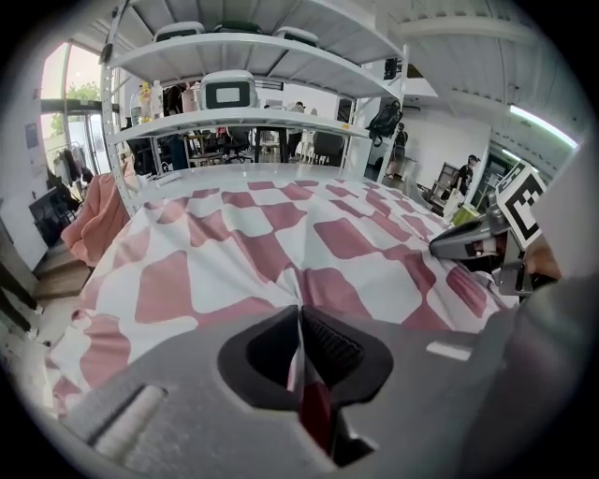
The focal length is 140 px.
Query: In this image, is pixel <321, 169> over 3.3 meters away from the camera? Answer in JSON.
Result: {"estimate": false}
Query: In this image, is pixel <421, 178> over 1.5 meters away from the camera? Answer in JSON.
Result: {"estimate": true}
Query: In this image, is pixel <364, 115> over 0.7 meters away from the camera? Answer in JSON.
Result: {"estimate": true}
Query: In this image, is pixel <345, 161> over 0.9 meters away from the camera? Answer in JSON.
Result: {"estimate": true}
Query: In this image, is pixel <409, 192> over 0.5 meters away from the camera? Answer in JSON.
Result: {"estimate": true}
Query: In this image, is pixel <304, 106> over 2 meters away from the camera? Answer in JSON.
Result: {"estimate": true}
